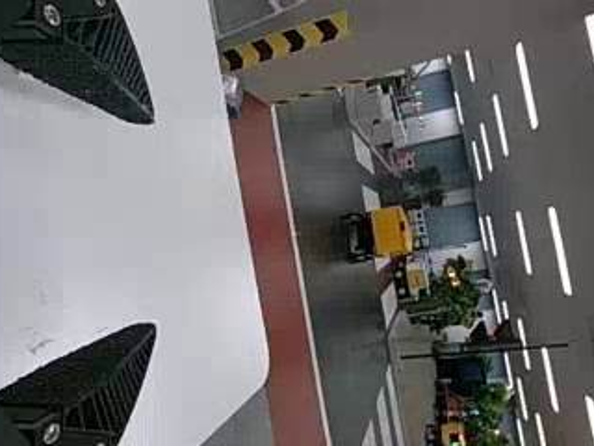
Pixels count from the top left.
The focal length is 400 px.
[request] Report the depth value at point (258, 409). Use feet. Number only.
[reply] 7.2
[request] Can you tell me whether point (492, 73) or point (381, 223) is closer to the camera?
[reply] point (381, 223)
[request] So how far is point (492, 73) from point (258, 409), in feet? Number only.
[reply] 26.8
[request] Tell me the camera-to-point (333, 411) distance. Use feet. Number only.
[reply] 11.1
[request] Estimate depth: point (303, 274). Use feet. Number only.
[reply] 10.8
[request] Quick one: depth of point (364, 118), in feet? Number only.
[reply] 22.8
